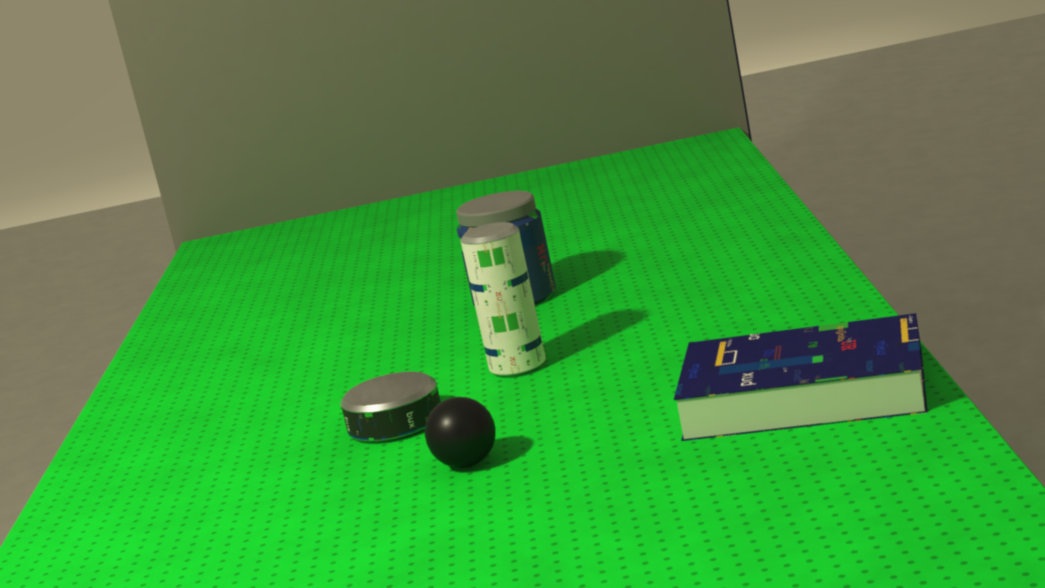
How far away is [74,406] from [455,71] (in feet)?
6.173

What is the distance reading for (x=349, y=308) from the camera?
6.243 ft

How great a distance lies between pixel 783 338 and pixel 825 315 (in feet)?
0.509

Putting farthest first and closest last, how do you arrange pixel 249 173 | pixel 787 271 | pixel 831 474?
1. pixel 249 173
2. pixel 787 271
3. pixel 831 474

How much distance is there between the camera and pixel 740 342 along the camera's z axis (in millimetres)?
1434

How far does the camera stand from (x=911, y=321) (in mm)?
1399

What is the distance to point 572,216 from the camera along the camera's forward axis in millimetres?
2094

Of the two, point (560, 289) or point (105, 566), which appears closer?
point (105, 566)

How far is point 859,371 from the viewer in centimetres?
131.9

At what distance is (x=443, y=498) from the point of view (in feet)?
4.390

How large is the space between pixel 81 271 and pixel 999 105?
2.698 m

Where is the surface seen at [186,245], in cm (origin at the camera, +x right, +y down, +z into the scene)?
(-45.8, -6.6, 236.5)

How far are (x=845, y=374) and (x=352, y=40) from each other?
1180mm

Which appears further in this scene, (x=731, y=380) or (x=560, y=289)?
(x=560, y=289)

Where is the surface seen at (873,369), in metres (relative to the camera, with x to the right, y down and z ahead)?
(0.266, 0.057, 1.316)

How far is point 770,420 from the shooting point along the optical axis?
133.4cm

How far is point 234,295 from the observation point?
2056mm
